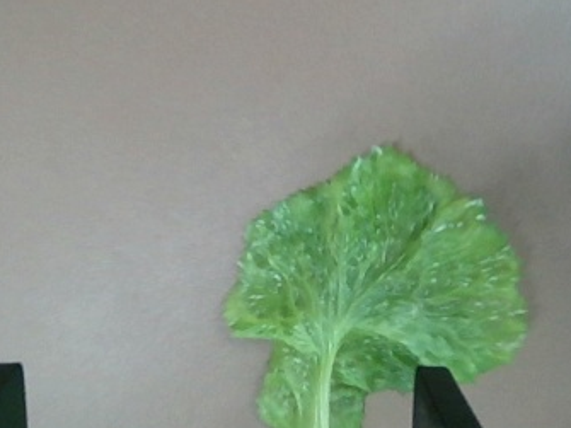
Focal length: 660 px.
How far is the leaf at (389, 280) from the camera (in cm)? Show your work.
True size: about 14.0 cm
Endpoints: (262, 420), (465, 198)
Apparent size = sqrt((465 - 262)^2 + (420 - 198)^2) = 301 px
Distance from the camera = focal length * true size / apparent size = 660 * 14.0 / 301 = 30.7 cm
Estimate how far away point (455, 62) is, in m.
0.31
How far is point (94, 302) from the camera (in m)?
0.33
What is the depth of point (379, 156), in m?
0.30
